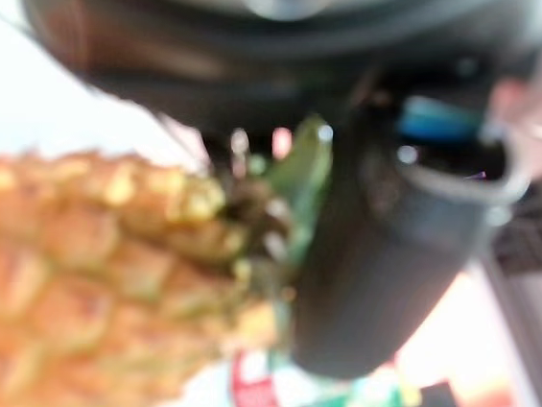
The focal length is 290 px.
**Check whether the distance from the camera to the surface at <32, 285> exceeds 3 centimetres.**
Yep

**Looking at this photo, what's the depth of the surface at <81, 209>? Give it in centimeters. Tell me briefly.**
Somewhere near 7.3 centimetres.

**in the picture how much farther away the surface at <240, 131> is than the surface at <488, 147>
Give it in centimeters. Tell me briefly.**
It's 2.4 centimetres deeper.

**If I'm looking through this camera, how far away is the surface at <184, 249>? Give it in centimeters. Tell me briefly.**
I'd estimate 8.1 centimetres.

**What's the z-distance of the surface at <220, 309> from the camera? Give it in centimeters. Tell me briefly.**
Maybe 8.2 centimetres.

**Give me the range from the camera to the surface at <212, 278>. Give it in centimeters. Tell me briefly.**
Roughly 8.0 centimetres.

